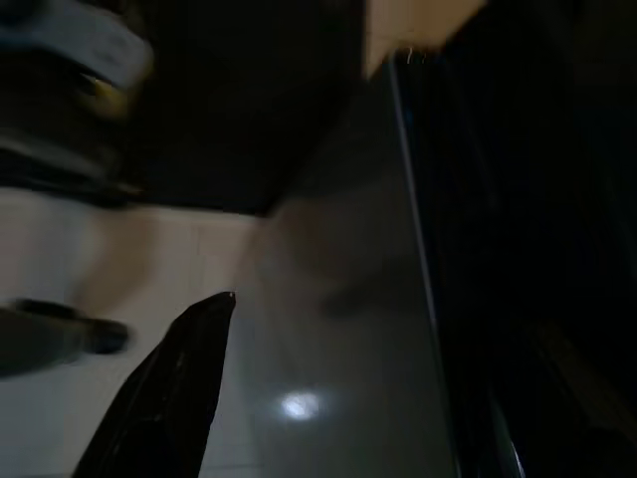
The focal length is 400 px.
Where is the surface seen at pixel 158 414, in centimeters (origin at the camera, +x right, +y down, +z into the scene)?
(-2.7, 3.1, 6.8)

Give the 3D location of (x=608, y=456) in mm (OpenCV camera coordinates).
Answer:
(47, 36, 64)

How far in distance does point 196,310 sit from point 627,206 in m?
0.102

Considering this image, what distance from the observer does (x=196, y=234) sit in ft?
2.984

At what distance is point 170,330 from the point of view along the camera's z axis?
89 mm

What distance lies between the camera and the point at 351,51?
0.913 meters

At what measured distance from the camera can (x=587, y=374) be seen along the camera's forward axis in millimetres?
71

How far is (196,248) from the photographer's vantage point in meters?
0.902

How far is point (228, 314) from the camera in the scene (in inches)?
4.14

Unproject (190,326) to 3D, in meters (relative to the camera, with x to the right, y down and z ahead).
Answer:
(-0.027, 0.020, 0.086)

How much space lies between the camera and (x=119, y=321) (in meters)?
0.804

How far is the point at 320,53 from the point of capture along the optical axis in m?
0.896

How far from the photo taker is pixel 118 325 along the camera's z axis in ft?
2.623

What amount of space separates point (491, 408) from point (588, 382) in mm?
35
